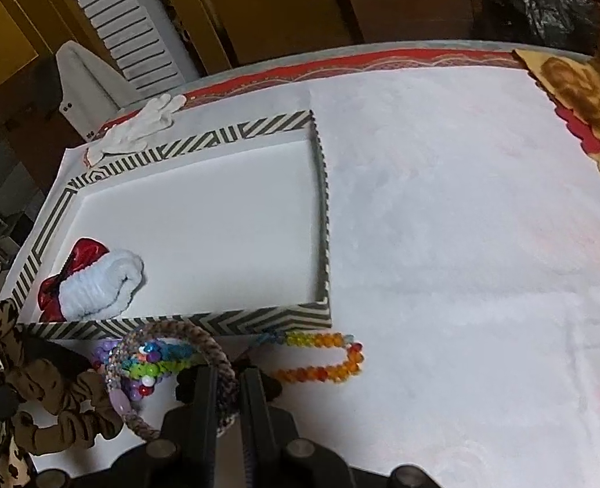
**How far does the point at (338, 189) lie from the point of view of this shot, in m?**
0.321

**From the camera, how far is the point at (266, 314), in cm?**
21.5

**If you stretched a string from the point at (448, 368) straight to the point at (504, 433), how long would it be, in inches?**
2.3

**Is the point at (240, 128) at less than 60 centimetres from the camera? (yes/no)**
Yes

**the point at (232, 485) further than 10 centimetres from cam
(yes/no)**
Yes

